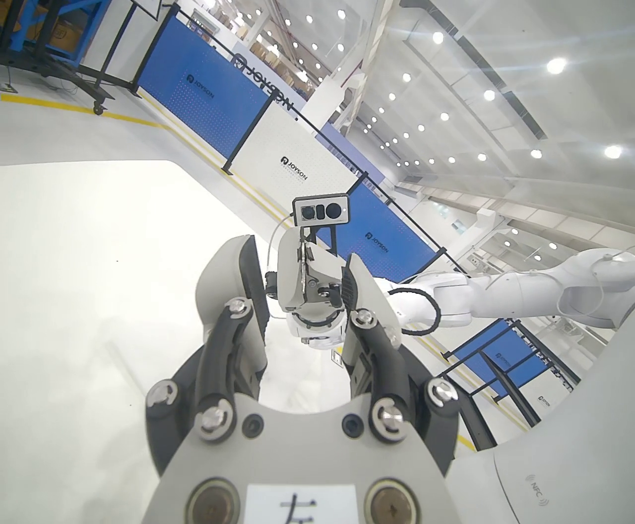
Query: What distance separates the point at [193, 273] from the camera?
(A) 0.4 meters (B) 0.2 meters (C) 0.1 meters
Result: (A) 0.4 meters
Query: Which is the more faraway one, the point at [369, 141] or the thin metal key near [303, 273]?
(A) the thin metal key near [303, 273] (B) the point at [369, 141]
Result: (B) the point at [369, 141]
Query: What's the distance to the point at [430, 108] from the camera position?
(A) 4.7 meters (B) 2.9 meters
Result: (A) 4.7 meters
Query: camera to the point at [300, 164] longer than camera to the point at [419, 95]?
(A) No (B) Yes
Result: (A) No
